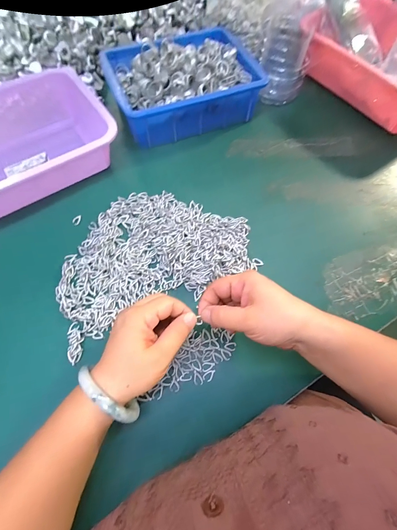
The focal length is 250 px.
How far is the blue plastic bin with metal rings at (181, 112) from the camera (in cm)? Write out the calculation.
Edge pixels: (116, 102), (260, 66)
True size ≈ 25.9 cm
Apparent size = √((260 - 116)² + (102 - 66)²) = 148 px
Distance from the camera = focal length · true size / apparent size = 250 · 25.9 / 148 = 43.8 cm
